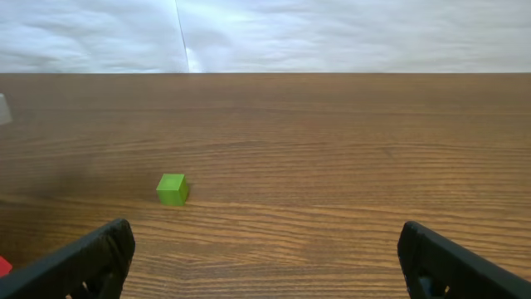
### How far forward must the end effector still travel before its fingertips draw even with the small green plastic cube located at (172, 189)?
18.1 centimetres

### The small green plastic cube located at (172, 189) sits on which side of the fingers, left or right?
Left

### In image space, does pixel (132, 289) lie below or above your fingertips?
Below

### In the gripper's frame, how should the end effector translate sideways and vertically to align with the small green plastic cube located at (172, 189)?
Left: 11.0 centimetres and down: 11.3 centimetres

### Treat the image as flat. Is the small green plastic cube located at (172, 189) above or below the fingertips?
Above

